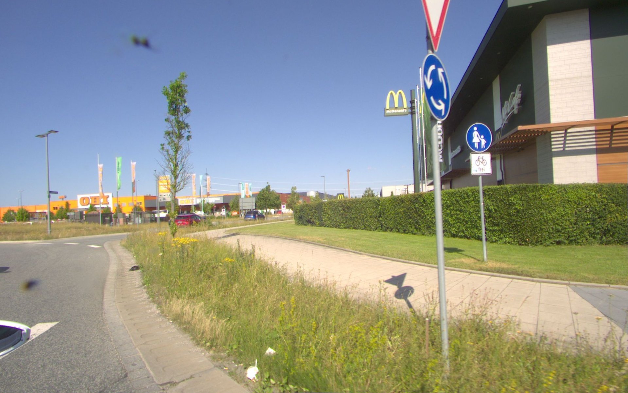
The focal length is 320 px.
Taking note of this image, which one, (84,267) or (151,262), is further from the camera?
(84,267)

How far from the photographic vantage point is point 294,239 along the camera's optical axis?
12.9 metres

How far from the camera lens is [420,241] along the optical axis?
36.0ft

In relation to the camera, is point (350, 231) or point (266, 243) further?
point (350, 231)

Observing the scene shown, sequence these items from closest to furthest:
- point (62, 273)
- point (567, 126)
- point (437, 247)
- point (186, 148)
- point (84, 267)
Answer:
point (62, 273) < point (84, 267) < point (437, 247) < point (186, 148) < point (567, 126)

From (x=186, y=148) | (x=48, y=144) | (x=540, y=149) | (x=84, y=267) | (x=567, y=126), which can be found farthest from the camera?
(x=48, y=144)

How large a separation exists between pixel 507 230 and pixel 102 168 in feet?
153

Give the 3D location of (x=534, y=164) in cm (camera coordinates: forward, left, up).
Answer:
(1554, -1065, 175)

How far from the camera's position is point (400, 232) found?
13.8 meters

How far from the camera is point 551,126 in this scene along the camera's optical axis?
12769mm

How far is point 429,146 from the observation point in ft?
71.1

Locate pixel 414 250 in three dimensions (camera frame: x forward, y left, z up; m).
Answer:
(8.90, -2.77, -1.28)

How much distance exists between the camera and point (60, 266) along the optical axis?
8.43 metres

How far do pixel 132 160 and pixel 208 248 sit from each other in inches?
1814

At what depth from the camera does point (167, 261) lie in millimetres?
7611

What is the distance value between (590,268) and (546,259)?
3.31 ft

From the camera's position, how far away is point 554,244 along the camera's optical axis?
8.84 meters

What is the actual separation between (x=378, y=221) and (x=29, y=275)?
12393 mm

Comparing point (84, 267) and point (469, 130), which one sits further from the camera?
point (84, 267)

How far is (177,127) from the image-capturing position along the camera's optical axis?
1201cm

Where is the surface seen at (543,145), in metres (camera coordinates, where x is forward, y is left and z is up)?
(14.55, -10.36, 2.49)

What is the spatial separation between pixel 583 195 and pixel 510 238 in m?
2.04

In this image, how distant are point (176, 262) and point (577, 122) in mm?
15019
